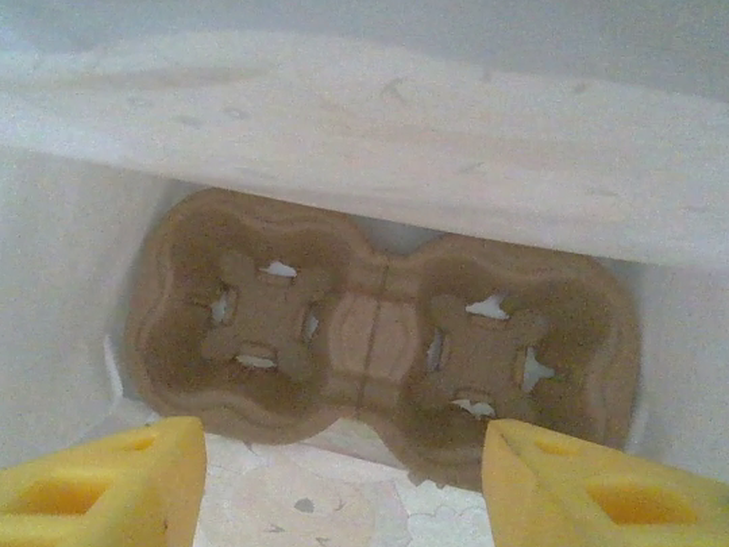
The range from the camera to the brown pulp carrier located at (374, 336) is 22.8 cm.
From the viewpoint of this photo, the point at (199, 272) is 25.7 cm away.
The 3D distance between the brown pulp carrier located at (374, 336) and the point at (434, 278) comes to 4.0 cm.
